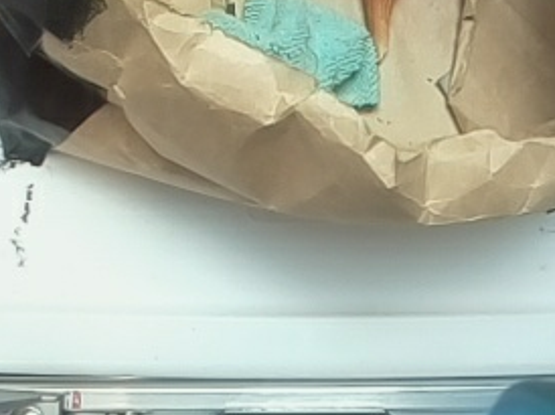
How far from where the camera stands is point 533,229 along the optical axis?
0.298m

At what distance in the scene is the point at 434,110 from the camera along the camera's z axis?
0.969 ft

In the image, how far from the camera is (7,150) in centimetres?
27.7

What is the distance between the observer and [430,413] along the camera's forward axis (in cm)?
29.0

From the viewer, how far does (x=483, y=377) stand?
0.962 feet

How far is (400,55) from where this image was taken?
0.296 m

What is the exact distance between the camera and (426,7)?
30.0 cm

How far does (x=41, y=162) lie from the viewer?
28.1cm
